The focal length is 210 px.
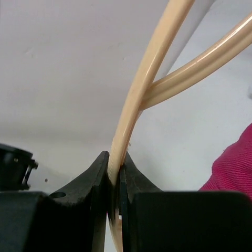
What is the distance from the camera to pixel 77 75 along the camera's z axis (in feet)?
2.28

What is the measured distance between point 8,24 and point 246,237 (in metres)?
0.71

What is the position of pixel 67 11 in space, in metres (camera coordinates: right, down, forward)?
(-0.171, -0.337, 0.606)

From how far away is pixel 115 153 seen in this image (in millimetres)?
101

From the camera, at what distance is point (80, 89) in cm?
71.7

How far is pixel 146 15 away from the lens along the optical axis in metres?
0.68

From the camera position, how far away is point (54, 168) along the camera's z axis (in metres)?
0.82

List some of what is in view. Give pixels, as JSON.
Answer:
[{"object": "hanger", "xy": [137, 100]}]

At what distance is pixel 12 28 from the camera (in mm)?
581

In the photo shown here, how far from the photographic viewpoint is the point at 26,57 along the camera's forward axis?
624 mm

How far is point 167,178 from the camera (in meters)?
0.57

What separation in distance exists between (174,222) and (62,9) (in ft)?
2.29

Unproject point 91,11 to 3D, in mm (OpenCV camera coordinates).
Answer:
(-104, -346, 625)

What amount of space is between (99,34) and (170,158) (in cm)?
44.4

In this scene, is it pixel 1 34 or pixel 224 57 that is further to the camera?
pixel 1 34

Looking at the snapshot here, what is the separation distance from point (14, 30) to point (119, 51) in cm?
31.6

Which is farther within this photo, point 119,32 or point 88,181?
point 119,32

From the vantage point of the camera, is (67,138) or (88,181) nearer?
(88,181)
